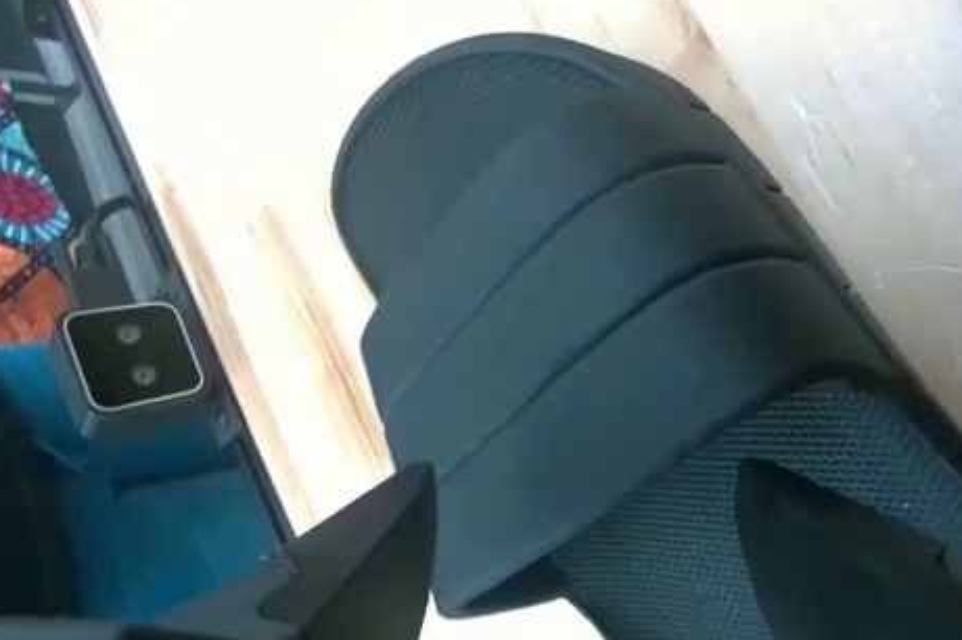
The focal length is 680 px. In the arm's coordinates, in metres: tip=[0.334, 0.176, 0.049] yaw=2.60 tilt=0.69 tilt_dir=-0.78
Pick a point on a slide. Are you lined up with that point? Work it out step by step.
Slide: pixel (668, 425)
Where the gripper would land if lowered vertically: (608, 476)
Gap right in the picture: about 0.009 m
Gap up in the picture: about 0.010 m
Picture right, in the arm's axes = (cos(yaw), sin(yaw)) = (cos(2.60), sin(2.60)) = (-0.857, 0.516)
Picture up, in the arm's axes = (-sin(yaw), cos(yaw)) = (-0.516, -0.857)
Move = gap right * picture right + gap up * picture up = 0.009 * (-0.857, 0.516) + 0.010 * (-0.516, -0.857) = (-0.013, -0.004) m
New position = tip + move = (0.334, 0.176) + (-0.013, -0.004) = (0.321, 0.172) m
Distance to move = sqrt((-0.013)^2 + (-0.004)^2) = 0.014 m
Lined up (within 0.02 m)? 0.014 < 0.02, so yes
